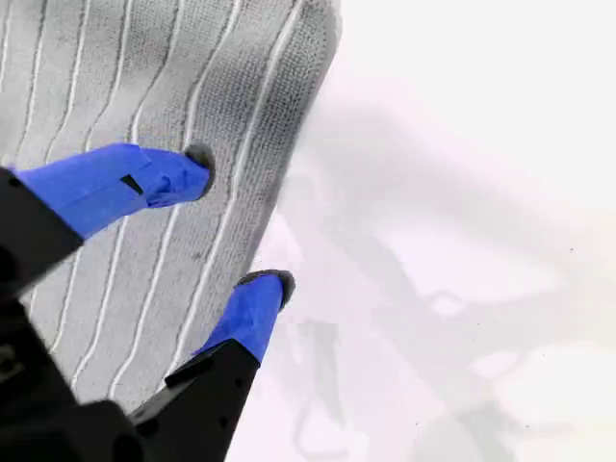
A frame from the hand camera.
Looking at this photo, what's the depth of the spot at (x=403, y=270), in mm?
161 mm
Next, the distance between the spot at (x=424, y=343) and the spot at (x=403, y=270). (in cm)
2.8 cm
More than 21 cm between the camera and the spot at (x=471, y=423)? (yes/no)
No
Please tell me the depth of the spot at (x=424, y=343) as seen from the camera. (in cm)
16.2 cm
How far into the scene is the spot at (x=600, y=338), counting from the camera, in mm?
137 mm
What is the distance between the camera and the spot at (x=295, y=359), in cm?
18.6 cm
